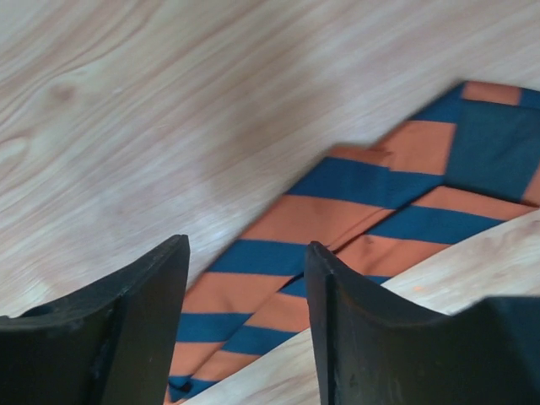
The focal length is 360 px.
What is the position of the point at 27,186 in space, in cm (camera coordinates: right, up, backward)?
(-12.1, 0.8, -17.6)

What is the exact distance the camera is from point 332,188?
17.2 cm

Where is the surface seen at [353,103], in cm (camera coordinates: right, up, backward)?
(3.6, 4.3, -15.9)

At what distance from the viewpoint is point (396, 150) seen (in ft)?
0.540

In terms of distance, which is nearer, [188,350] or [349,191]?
[349,191]

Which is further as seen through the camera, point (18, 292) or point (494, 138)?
point (18, 292)

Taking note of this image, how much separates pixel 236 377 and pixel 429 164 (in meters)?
0.167

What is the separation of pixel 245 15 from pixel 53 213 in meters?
0.135

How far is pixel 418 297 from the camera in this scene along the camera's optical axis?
198 mm

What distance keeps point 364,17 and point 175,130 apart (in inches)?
3.66

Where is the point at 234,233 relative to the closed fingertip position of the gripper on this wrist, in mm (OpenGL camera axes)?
(-7, 1, -35)

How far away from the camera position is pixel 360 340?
0.068 meters

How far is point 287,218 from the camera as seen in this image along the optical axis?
179mm

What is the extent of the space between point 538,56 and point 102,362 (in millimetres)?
188

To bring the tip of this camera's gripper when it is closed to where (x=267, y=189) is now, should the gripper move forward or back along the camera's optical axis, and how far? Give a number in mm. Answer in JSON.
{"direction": "forward", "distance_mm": 26}

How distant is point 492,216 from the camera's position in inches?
6.78

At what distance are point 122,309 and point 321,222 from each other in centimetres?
11.4

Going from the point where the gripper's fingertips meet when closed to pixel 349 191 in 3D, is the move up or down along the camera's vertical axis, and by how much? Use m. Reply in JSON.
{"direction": "up", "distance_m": 0.022}

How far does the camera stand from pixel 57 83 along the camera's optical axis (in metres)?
0.156

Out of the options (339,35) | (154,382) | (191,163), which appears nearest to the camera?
(154,382)

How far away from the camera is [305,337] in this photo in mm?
211

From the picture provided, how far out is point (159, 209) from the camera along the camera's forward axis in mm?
180

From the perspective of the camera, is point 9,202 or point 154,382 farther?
point 9,202

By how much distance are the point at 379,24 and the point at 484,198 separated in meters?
0.092

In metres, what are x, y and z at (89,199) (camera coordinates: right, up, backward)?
(-0.090, 0.001, -0.178)

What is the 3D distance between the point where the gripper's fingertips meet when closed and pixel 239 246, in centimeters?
3.8

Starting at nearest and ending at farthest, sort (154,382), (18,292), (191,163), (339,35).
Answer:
(154,382) → (339,35) → (191,163) → (18,292)
